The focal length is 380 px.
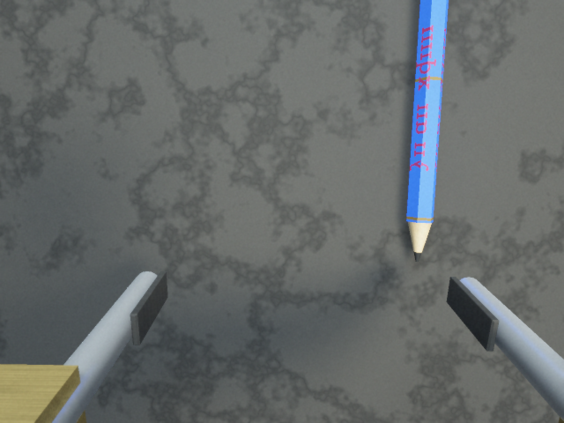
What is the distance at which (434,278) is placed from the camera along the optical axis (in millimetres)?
166

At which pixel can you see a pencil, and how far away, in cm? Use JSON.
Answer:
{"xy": [426, 120], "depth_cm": 15.0}

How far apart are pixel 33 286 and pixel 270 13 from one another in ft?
0.499

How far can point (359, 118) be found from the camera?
0.523ft

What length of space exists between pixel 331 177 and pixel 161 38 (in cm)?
9.0

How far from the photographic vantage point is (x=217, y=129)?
6.28 inches

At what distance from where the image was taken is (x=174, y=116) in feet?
0.521

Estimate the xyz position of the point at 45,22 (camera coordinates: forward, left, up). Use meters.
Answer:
(0.155, 0.095, 0.076)

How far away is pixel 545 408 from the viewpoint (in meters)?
0.173

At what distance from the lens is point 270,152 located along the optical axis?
0.161 metres

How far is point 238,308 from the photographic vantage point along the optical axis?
6.57 inches

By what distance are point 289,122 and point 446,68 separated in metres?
0.068

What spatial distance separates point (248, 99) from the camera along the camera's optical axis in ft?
0.519

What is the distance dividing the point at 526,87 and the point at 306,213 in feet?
0.344

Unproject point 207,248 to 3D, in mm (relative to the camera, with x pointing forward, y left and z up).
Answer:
(164, 32, -16)
